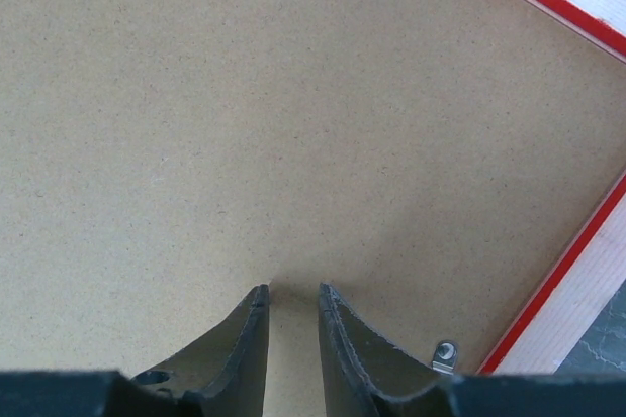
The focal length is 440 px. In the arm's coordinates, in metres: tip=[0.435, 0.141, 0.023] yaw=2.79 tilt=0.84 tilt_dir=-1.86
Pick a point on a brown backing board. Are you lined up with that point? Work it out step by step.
Brown backing board: at (145, 155)
Spot straight below the gripper: (294, 290)
Error right in the image ≈ -0.053 m
Error up in the image ≈ 0.048 m
Image right, in the arm's axes = (cos(yaw), sin(yaw)) = (cos(2.79), sin(2.79)) = (-0.939, 0.344)
Image up, in the arm's axes = (-sin(yaw), cos(yaw)) = (-0.344, -0.939)
Move = error right × image right + error up × image up = -0.053 × (-0.939, 0.344) + 0.048 × (-0.344, -0.939) = (0.033, -0.063) m
Target = tip + move = (0.435, 0.141) + (0.033, -0.063) = (0.468, 0.078) m
Distance to move = √(0.033² + (-0.063)²) = 0.071 m
Lined up (within 0.02 m)? 0.071 ≥ 0.02, so no
